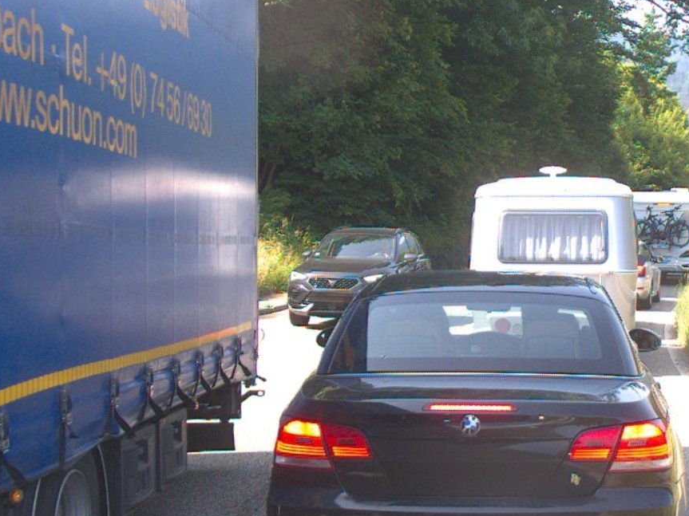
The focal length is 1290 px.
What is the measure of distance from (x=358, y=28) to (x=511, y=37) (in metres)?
7.97

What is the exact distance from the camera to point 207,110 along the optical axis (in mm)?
7397

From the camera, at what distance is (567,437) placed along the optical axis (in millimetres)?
4716

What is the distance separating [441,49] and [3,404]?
40.7 m

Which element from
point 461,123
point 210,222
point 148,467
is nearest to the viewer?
point 148,467

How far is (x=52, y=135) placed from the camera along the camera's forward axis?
4.92m

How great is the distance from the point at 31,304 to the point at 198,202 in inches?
102

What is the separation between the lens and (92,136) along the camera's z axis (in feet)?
17.4

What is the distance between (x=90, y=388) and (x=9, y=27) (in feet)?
4.92

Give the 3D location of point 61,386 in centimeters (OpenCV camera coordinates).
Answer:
(-106, 46, 506)

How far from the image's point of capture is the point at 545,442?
4705 millimetres

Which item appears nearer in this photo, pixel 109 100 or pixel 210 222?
pixel 109 100

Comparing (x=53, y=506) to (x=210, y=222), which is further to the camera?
(x=210, y=222)

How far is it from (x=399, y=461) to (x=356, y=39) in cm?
2963

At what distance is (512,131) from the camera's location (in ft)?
153

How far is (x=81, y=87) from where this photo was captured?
204 inches

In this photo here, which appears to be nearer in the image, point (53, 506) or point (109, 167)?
point (53, 506)

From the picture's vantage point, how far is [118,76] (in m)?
5.80

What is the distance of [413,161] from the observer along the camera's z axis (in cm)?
3763

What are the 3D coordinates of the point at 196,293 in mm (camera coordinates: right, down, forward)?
(-788, 178, 7096)

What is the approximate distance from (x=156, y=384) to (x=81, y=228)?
51.3 inches

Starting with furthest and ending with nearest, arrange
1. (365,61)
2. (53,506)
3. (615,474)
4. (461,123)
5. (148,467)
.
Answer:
(461,123) > (365,61) > (148,467) > (53,506) > (615,474)

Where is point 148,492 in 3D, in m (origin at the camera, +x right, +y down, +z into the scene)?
(-0.94, 1.09, 6.47)
